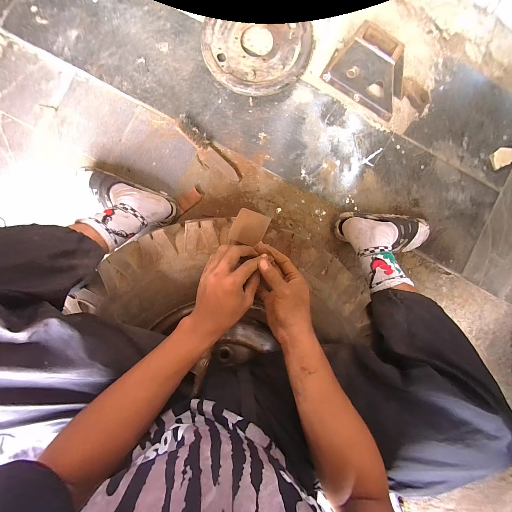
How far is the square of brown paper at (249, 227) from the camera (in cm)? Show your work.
Opposite edges: (250, 210), (236, 244)
True size across the view ≈ 7.1 cm
Apparent size = sqrt((250 - 236)^2 + (244 - 210)^2) = 37 px
Focal length ≈ 230 px
Distance from the camera = focal length * true size / apparent size = 230 * 7.1 / 37 = 44.1 cm
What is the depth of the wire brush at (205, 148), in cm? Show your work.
Opposite edges: (178, 117), (239, 182)
True size across the view ≈ 25.0 cm
Apparent size = sqrt((239 - 178)^2 + (182 - 117)^2) = 89 px
Distance from the camera = focal length * true size / apparent size = 230 * 25.0 / 89 = 64.6 cm
